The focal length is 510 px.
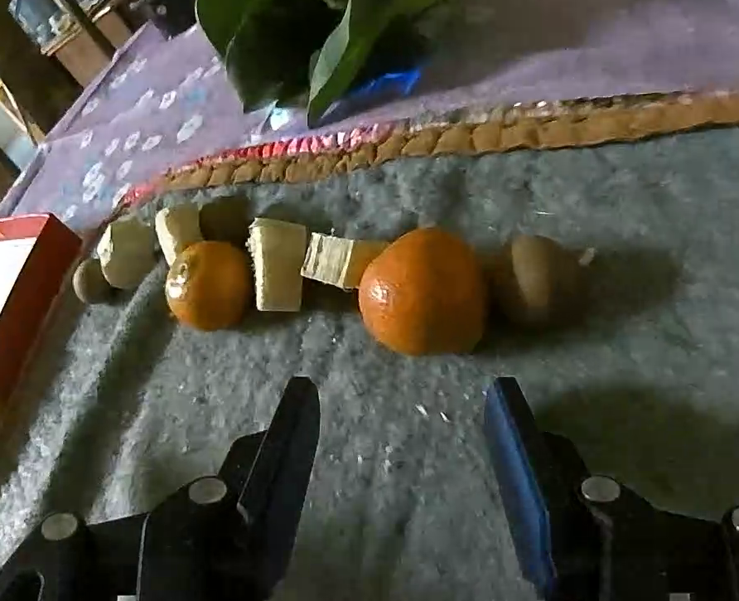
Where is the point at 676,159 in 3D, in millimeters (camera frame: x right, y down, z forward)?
(94, -42, 132)

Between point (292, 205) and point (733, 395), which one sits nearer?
point (733, 395)

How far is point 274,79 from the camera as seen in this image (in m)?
0.243

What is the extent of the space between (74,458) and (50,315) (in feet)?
0.362

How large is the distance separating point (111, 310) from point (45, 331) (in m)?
0.064

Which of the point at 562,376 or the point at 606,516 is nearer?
the point at 606,516

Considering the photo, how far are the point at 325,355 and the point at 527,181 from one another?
85mm

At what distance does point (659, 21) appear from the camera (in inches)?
7.01

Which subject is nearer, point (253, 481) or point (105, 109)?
point (253, 481)

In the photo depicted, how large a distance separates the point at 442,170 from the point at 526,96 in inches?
1.81

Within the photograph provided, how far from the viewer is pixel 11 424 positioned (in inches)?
8.71

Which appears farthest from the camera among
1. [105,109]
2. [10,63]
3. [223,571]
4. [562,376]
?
[10,63]

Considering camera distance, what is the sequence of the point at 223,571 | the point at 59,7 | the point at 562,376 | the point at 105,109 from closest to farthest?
the point at 223,571, the point at 562,376, the point at 105,109, the point at 59,7

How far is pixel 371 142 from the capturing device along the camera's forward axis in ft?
0.648

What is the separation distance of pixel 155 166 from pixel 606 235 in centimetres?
28.0

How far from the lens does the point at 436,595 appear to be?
0.356 ft

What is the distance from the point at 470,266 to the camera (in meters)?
0.123

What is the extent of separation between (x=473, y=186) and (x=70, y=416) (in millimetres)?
193

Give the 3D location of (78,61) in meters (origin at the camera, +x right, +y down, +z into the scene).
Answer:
(-0.955, -0.747, 1.324)

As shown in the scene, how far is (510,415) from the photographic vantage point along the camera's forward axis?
3.89 inches

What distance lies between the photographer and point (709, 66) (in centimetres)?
15.3

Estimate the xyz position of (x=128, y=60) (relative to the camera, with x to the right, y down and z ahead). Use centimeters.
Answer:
(-29.1, -27.9, 51.2)

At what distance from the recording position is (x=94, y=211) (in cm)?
32.0
